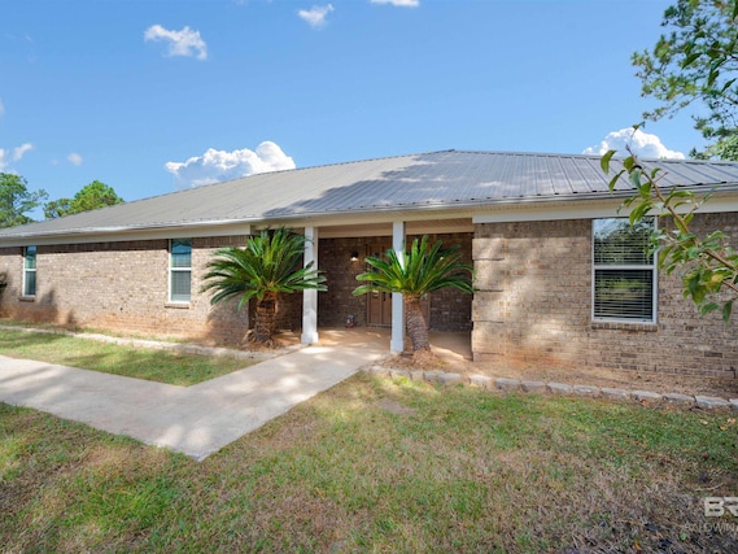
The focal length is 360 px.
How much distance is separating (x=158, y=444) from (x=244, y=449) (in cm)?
84

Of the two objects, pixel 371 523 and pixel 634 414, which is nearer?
pixel 371 523

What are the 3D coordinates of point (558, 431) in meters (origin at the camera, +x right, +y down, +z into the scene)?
(1.96, 1.59, 3.66)

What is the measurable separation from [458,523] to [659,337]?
4.94 metres

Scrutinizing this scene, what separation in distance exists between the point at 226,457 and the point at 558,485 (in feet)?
9.03

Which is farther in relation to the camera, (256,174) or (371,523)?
(256,174)

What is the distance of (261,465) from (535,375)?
13.6ft

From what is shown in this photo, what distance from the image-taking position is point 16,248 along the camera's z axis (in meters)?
12.5

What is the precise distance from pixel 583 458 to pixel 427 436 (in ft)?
4.53

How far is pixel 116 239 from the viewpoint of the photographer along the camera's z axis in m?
10.2

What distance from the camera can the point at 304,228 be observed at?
841 cm

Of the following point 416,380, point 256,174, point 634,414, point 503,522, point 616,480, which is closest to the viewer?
point 503,522

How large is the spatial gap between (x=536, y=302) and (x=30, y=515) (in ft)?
20.7

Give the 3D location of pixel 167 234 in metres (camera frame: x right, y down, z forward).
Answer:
(-5.15, -1.10, 9.28)

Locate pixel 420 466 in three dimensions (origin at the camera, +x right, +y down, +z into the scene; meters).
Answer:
(0.44, 1.59, 3.00)

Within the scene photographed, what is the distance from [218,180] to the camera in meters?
14.8

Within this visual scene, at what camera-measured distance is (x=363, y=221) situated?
7.30 meters

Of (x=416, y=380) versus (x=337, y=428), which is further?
(x=416, y=380)

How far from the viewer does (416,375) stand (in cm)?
551

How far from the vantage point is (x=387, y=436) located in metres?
3.59

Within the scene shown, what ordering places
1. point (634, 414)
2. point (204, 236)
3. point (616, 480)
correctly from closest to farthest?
1. point (616, 480)
2. point (634, 414)
3. point (204, 236)

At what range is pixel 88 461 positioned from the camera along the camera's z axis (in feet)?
10.2

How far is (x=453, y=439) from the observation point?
3.51 metres
